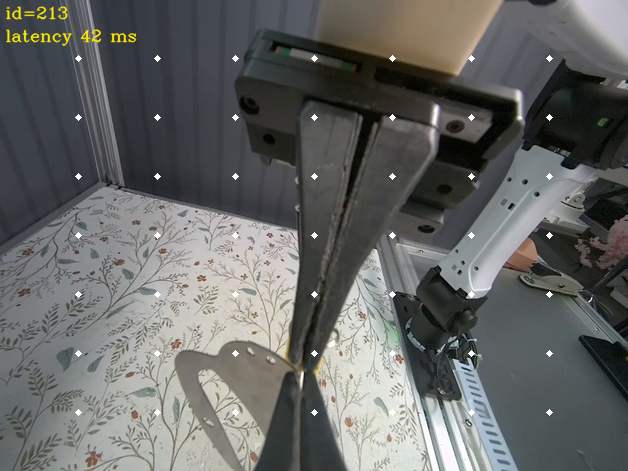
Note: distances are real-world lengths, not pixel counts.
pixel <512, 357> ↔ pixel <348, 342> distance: 33.8 centimetres
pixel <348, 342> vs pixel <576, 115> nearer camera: pixel <576, 115>
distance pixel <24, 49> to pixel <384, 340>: 79.2 centimetres
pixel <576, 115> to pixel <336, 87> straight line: 34.1 centimetres
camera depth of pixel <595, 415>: 48.3 centimetres
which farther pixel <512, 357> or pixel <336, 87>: pixel <512, 357>
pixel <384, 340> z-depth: 48.9 centimetres
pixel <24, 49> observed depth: 42.4 centimetres
